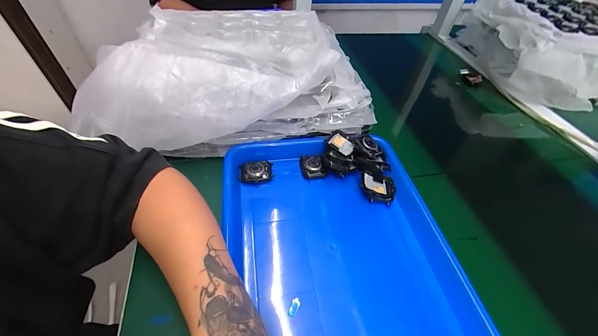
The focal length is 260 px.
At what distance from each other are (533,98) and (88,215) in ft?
2.563

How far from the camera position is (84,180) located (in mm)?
224

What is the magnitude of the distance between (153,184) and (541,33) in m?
0.726

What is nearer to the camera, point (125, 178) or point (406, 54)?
point (125, 178)

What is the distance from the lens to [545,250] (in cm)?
80.7

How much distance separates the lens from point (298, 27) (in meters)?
0.497

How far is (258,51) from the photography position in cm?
37.3

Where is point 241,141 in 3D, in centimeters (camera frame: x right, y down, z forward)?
(-8.6, -4.0, 38.9)

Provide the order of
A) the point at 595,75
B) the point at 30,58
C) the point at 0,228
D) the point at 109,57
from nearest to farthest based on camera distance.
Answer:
the point at 0,228 < the point at 109,57 < the point at 595,75 < the point at 30,58

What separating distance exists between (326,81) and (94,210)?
11.73 inches

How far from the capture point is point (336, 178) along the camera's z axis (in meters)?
0.376

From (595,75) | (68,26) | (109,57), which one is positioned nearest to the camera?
(109,57)

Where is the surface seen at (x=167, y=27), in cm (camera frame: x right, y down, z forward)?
(-23.3, -24.8, 46.4)

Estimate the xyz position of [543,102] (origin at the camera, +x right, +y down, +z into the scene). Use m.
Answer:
(0.517, -0.139, 0.555)

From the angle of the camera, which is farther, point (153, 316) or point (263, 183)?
point (263, 183)

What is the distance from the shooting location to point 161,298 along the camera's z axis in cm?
26.5

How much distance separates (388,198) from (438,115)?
0.923m

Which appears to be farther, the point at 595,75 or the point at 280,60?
the point at 595,75

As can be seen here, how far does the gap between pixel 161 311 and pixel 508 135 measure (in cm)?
80.5

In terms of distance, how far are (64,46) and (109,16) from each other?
21.4 cm

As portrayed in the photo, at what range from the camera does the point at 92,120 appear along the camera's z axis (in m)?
0.320

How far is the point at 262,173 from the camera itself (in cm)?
37.2

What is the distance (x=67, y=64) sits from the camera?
105.4 centimetres
